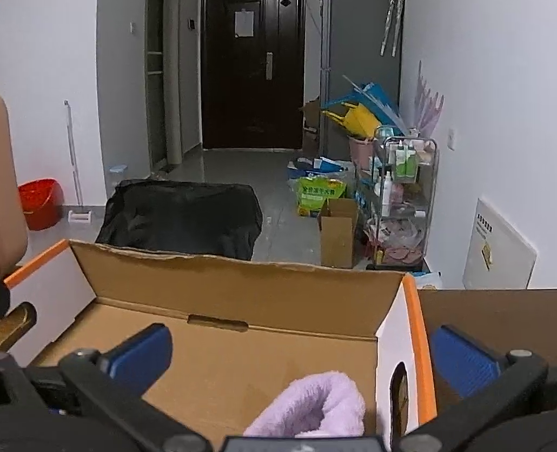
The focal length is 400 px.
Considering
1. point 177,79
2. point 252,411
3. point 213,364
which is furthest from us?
point 177,79

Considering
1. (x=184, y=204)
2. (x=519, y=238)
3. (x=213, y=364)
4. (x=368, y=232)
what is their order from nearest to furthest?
(x=213, y=364), (x=519, y=238), (x=184, y=204), (x=368, y=232)

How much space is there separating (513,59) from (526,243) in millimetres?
542

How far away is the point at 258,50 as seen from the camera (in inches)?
168.47

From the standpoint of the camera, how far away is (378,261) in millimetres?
1978

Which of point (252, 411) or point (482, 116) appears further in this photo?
point (482, 116)

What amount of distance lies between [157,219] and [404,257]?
1277 millimetres

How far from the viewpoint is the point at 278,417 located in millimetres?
200

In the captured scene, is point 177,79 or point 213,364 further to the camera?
point 177,79

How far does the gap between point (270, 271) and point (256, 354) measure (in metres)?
0.071

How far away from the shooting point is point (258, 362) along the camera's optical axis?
0.317 metres

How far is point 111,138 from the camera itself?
265.0 cm

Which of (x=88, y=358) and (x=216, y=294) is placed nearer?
(x=88, y=358)

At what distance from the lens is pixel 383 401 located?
0.253 meters

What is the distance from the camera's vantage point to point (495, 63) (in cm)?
108.5

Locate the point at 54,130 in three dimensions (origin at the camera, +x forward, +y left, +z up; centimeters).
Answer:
(246.7, 158.6, 67.1)

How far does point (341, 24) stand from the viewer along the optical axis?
2.503m

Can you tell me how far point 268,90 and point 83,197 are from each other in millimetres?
2587

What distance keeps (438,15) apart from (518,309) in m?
1.761

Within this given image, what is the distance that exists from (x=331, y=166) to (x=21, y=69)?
7.749ft

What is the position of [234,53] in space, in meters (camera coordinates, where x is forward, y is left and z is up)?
(4.311, 0.519, 1.971)

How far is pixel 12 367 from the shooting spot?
73mm

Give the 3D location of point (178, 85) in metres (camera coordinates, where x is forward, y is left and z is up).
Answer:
(3.752, 1.003, 1.389)
